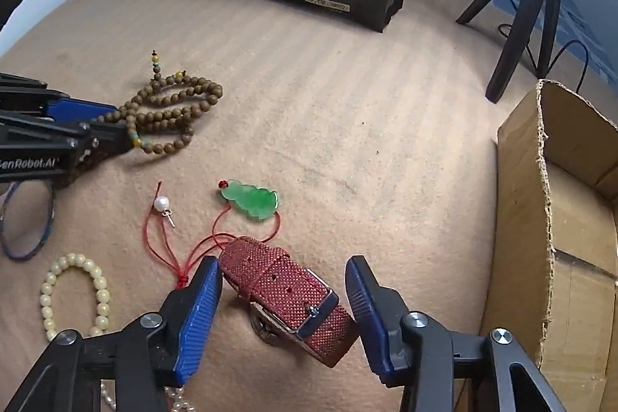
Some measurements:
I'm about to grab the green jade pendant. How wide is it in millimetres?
16 millimetres.
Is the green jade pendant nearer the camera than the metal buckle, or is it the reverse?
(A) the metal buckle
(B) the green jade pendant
(A)
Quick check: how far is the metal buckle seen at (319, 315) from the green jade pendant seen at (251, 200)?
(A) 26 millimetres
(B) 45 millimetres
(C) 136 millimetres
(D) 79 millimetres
(D)
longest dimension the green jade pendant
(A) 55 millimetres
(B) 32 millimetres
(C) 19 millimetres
(B)
